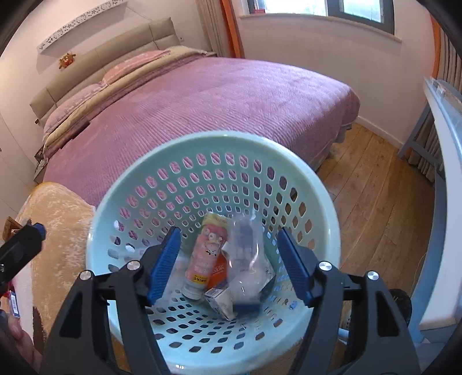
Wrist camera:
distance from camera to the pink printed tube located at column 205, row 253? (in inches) 11.4 in, roughly.
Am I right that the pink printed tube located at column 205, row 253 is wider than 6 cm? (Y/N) N
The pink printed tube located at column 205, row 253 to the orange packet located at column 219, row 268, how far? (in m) approx 0.037 m
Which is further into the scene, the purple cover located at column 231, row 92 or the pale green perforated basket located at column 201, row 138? That's the purple cover.
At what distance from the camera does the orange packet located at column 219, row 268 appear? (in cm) I'd estimate 28.5 cm.
